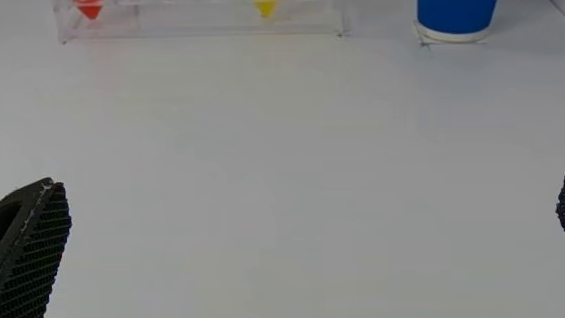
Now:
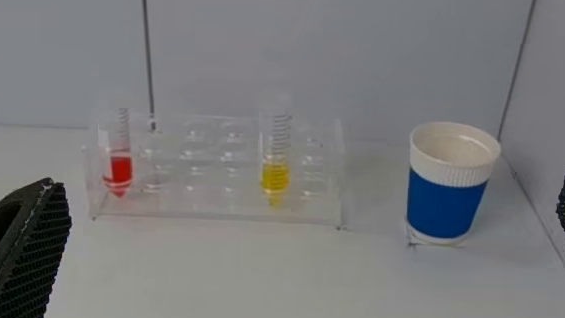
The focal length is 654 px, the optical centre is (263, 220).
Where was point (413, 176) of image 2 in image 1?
out of view
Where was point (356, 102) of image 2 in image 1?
out of view
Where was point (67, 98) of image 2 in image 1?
out of view
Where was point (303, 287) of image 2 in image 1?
[303, 83]
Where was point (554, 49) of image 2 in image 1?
out of view
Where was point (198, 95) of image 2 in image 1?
out of view
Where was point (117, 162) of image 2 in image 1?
out of view
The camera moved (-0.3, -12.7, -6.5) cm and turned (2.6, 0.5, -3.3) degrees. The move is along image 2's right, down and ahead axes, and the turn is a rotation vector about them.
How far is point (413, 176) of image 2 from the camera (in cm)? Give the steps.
Same point in image 1: out of view, so can't triangulate
Estimated depth ≈ 55.7 cm
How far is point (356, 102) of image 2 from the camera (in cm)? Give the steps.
Same point in image 1: out of view, so can't triangulate
Estimated depth ≈ 72.9 cm
